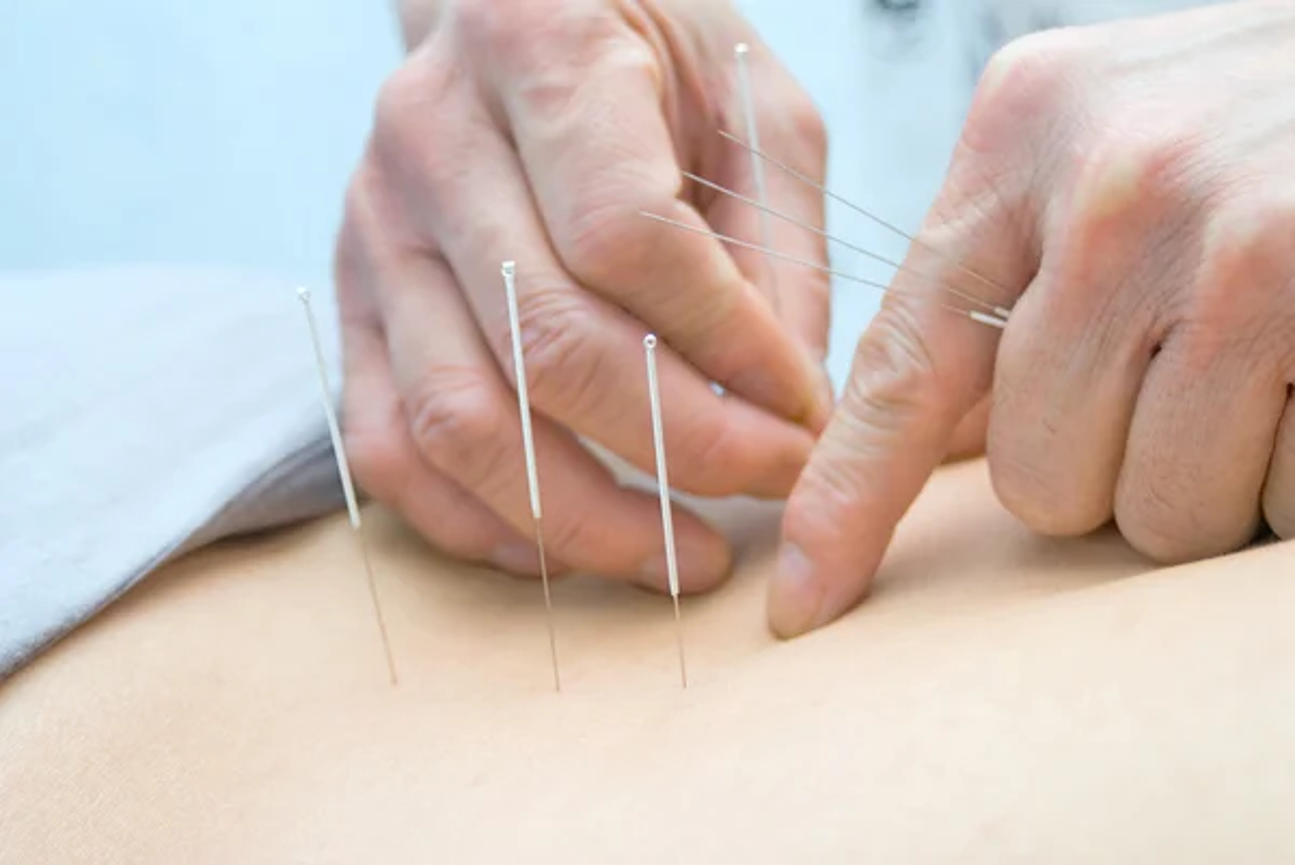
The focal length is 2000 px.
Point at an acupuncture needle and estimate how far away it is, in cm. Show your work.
Position in the image: (532, 456)
Edges: (506, 262), (557, 689)
Size in the image = sqrt((557 - 506)**2 + (689 - 262)**2) = 430 px
Real size ~ 5.5 cm
Distance from the camera = focal length * real size / size in the image = 2000 * 5.5 / 430 = 25.6 cm
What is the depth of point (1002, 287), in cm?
25.4
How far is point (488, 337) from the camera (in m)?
0.295
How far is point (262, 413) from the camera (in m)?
0.308
